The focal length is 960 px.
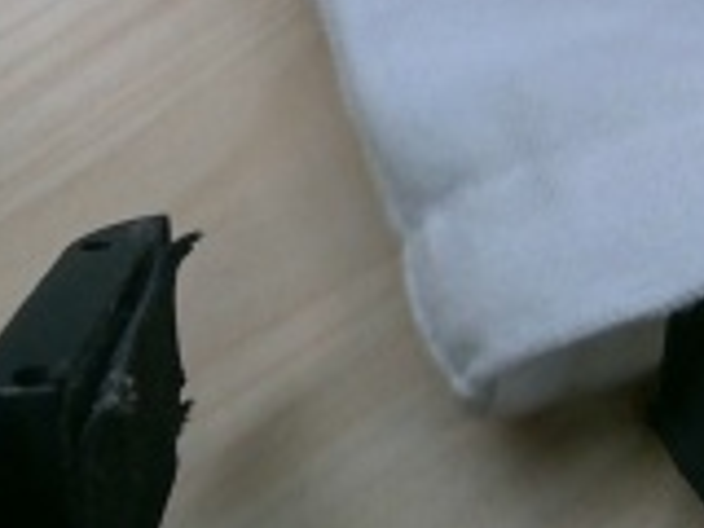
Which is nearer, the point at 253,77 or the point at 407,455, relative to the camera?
the point at 407,455

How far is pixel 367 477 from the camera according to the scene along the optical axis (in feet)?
0.376

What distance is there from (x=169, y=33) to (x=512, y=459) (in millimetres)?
91

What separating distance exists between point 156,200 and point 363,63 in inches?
1.48

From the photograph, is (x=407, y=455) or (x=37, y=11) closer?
(x=407, y=455)

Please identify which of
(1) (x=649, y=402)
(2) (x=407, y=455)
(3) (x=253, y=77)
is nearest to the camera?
(1) (x=649, y=402)

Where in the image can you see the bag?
[561, 283]

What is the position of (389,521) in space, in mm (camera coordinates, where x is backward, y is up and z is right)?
(-111, -29, 4)

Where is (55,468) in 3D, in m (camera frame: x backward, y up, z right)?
(-0.072, -0.015, -0.022)

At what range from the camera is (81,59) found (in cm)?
15.8

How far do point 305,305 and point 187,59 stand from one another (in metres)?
0.052

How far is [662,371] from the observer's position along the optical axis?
0.095m

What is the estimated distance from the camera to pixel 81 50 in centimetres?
15.9

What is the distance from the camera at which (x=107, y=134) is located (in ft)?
0.488

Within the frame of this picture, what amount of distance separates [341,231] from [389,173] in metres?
0.017

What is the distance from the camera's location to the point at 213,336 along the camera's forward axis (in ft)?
0.419

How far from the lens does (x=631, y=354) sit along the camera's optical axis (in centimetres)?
9.3

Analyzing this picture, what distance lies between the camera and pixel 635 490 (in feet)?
0.351
